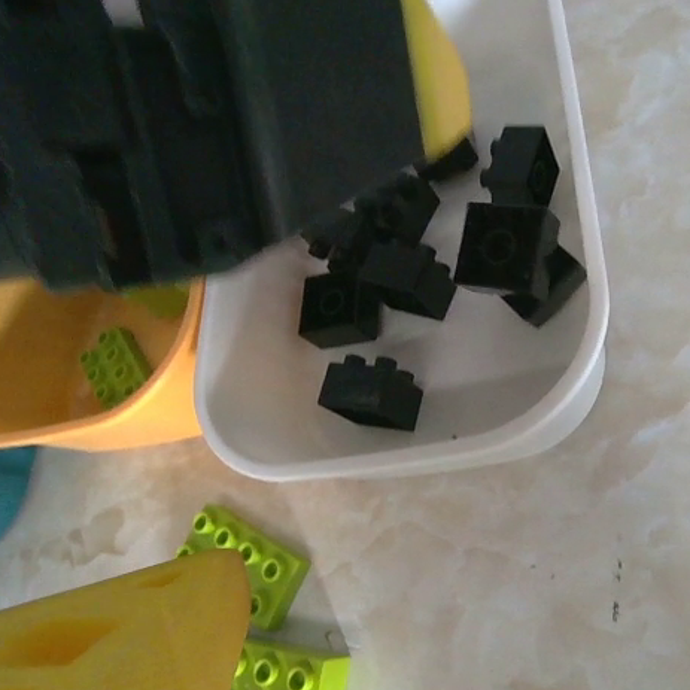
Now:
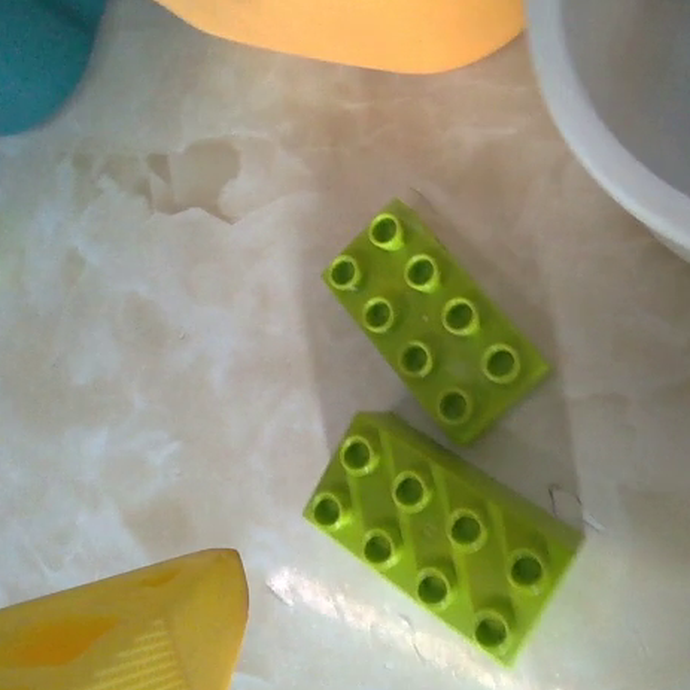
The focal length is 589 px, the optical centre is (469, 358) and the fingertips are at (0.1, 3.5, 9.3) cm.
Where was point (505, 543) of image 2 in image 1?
[287, 671]
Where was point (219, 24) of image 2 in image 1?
[98, 445]
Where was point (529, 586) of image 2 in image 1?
out of view
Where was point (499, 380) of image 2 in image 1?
[272, 580]
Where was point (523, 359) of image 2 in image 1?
[283, 563]
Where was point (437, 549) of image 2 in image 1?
out of view
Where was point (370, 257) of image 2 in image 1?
[196, 540]
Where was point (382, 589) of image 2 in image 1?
out of view
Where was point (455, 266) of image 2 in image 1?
[241, 527]
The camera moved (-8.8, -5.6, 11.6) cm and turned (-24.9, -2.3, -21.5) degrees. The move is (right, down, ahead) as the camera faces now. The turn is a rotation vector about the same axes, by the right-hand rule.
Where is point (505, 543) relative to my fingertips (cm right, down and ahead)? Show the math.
Match in image 1: (287, 671)
Lens distortion: small
Without the rotation = (287, 671) rotated by (24.9, 2.3, 21.5) degrees = (282, 321)
Shift in x = 282 − 505 = -223 px
Pixels from centre = 282 − 469 = -187 px
Depth = (focal length × move right − pixels from centre × move ahead) / shift = (589 × (-8.8) − (-187) × 11.6) / (-223) = (-5183.2 − (-2169.2)) / (-223) = -3014 / (-223) = 13.5 cm
Right of the camera = (x − centre x) × depth / focal length = (505 − 469) × 13.5 / 589 = 0.8 cm
Down from the camera = (y − centre y) × depth / focal length = (543 − 358) × 13.5 / 589 = 4.2 cm
From the fingertips = (right, down, depth) − fingertips = (0.8, 4.2, 13.5) − (0.1, 3.5, 9.3) = (0.7, 0.7, 4.2) cm
Is that point where the fingertips would close? no
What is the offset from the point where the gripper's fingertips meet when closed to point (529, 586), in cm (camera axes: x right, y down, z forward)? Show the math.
Match in image 1: out of view, so can't triangulate
Depth ≈ 12.7 cm
Right of the camera = (x − centre x) × depth / focal length = (529 − 469) × 12.7 / 589 = 1.3 cm
Down from the camera = (y − centre y) × depth / focal length = (586 − 358) × 12.7 / 589 = 4.9 cm
From the fingertips = (right, down, depth) − fingertips = (1.3, 4.9, 12.7) − (0.1, 3.5, 9.3) = (1.2, 1.4, 3.4) cm
Is that point where the fingertips would close? no
